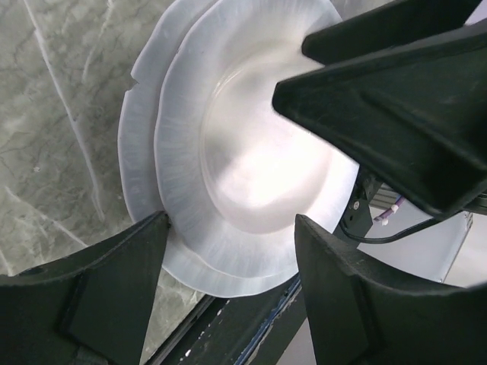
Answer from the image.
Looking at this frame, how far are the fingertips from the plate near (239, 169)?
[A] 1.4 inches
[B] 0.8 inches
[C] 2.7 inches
C

